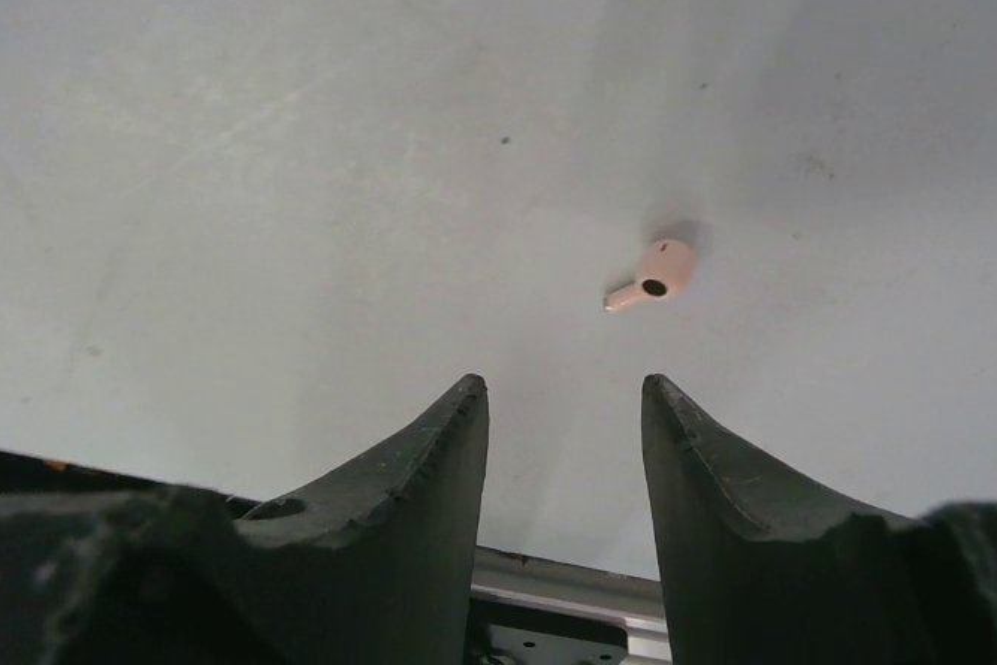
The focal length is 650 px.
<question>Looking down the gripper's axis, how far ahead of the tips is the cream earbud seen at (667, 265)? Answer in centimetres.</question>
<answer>about 4.1 centimetres</answer>
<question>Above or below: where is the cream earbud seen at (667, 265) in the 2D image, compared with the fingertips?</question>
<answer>above</answer>
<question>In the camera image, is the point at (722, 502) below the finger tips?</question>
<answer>yes</answer>
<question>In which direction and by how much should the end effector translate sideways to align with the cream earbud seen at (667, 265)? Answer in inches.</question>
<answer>1.2 inches right</answer>
